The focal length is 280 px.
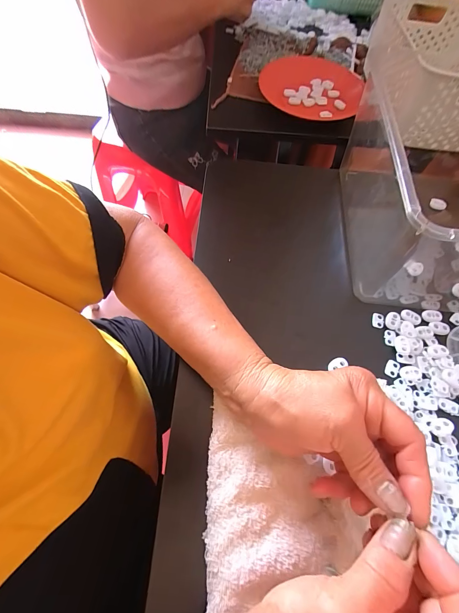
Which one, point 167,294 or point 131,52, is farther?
point 131,52

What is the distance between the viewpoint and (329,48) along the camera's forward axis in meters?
0.632

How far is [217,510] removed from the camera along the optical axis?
0.219m

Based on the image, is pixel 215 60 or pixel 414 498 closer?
pixel 414 498

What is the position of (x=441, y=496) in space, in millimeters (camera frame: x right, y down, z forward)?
(188, 169, 244)

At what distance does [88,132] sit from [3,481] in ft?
4.618

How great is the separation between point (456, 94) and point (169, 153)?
0.611 metres

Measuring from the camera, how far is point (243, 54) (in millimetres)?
566

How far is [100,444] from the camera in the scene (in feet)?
0.787

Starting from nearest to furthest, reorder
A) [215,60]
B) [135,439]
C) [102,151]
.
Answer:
[135,439] < [215,60] < [102,151]

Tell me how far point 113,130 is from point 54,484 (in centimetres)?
88.3

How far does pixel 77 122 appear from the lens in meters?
1.206

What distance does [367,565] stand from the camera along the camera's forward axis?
15.0 cm

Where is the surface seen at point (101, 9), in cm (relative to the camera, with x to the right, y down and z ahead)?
(-24.0, -55.4, 51.9)

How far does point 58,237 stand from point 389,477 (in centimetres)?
29.3

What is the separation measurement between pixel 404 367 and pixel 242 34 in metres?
0.785

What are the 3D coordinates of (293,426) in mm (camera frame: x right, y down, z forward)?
(43, 80, 183)

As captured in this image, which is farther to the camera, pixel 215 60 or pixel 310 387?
pixel 215 60

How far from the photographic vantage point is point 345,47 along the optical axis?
621 mm

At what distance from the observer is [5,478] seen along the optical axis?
162 millimetres

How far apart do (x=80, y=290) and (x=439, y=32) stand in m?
0.858

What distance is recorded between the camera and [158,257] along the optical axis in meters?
0.272

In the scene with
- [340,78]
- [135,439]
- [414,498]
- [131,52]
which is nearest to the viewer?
[414,498]
